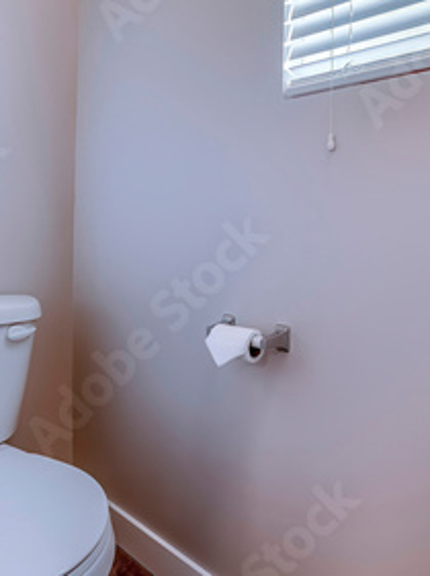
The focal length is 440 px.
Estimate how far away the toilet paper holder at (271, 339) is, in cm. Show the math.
Opposite edges: (205, 328), (290, 346)
Actual size ≈ 19.2 cm
Apparent size = √((290 − 205)² + (346 − 328)²) = 87 px
Depth = focal length × actual size ÷ apparent size = 440 × 19.2 ÷ 87 = 97.1 cm
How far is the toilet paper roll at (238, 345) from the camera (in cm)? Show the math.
Opposite edges: (204, 343), (264, 343)
Actual size ≈ 12.7 cm
Apparent size = 264 − 204 = 60 px
Depth = focal length × actual size ÷ apparent size = 440 × 12.7 ÷ 60 = 93.1 cm
